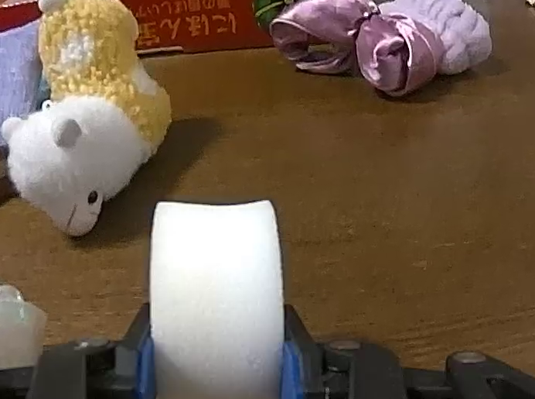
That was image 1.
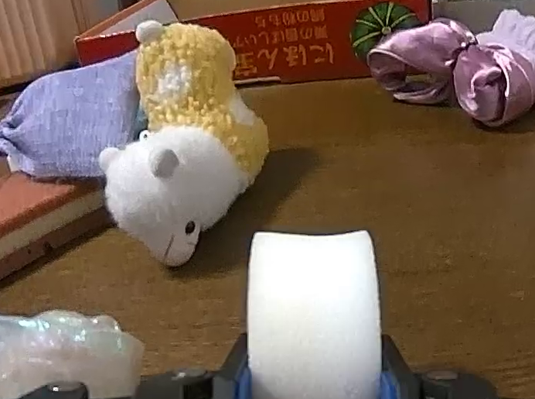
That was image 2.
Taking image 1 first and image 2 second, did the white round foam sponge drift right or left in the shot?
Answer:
right
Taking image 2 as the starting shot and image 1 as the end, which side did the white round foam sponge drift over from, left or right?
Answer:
right
